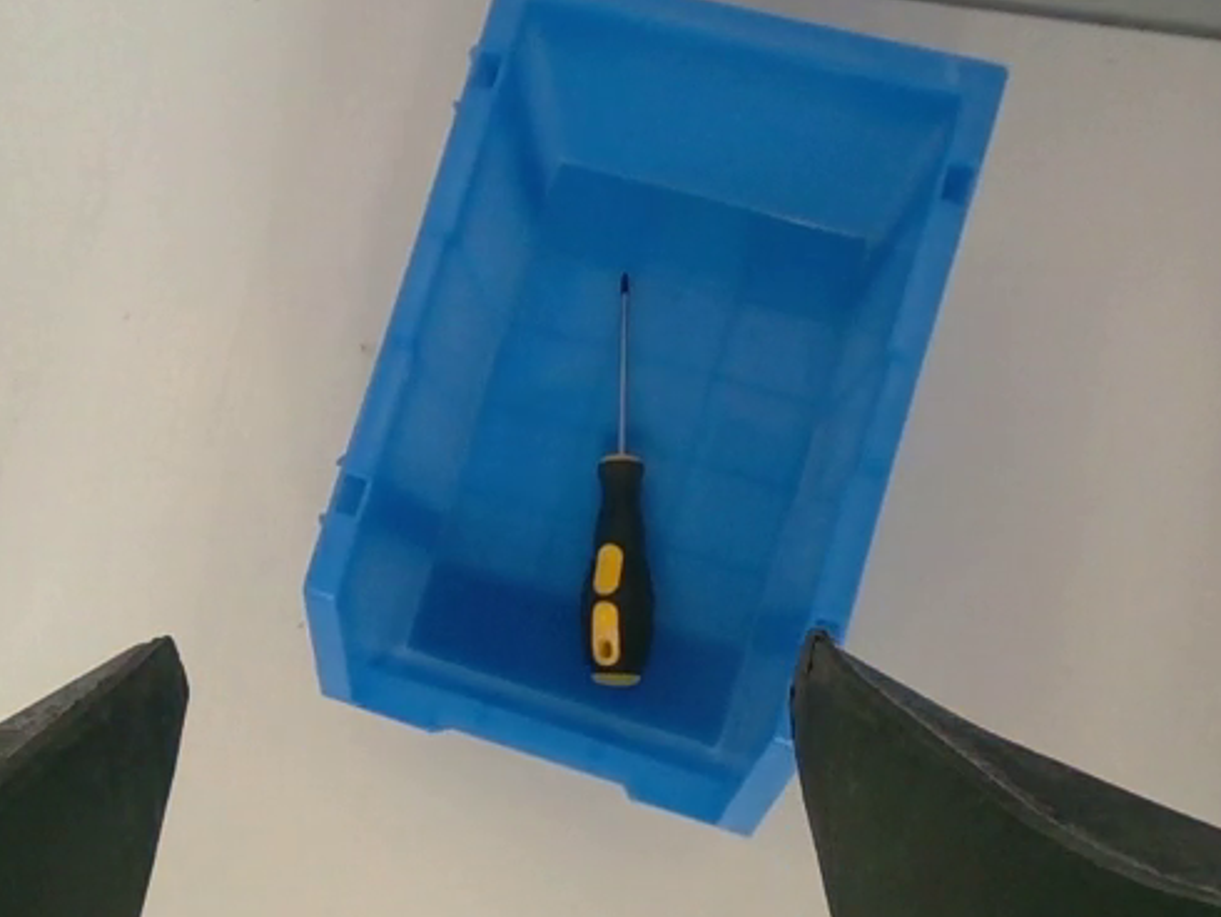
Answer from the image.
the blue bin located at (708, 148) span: 23.9 cm
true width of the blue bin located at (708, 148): 14.9 cm
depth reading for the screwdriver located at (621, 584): 39.5 cm
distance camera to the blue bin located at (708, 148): 38.2 cm
